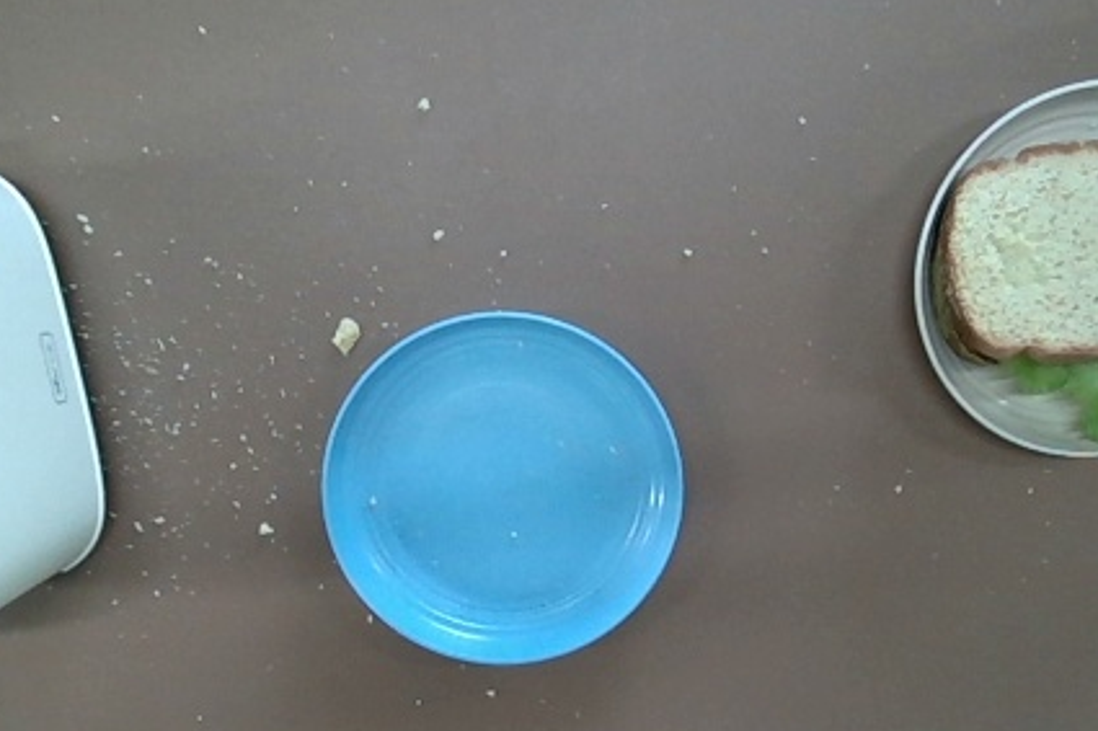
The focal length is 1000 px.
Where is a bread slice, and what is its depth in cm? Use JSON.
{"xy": [1088, 249], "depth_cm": 49.5}
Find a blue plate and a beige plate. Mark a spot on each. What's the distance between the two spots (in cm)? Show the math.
Blue plate: at (505, 473), depth: about 56.5 cm
Beige plate: at (1096, 107), depth: about 52.8 cm
Offset in the image plane: about 37.1 cm
Depth offset = 56.5 - 52.8 = 3.7 cm
Distance = sqrt(offset in the image plane^2 + depth offset^2) = sqrt(37.1^2 + 3.7^2) = 37.3 cm
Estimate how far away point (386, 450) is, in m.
0.559
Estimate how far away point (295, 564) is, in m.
0.581
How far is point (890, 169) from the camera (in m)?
0.542
